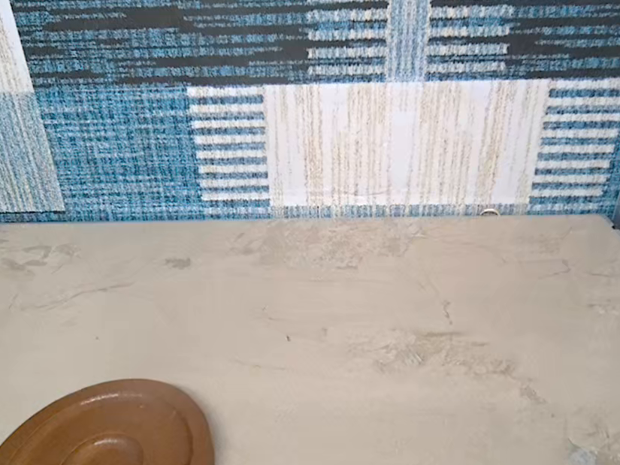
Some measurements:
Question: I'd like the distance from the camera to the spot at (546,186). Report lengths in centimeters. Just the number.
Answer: 49.6

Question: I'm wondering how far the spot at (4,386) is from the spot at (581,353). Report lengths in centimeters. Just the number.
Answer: 35.3

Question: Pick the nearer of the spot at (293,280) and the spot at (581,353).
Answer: spot at (581,353)

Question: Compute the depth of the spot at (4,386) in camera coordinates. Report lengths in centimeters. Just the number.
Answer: 30.2

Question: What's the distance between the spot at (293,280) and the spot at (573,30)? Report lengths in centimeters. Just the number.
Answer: 30.8

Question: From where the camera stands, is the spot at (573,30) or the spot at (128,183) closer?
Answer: spot at (573,30)

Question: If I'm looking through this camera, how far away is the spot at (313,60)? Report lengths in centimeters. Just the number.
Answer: 45.8

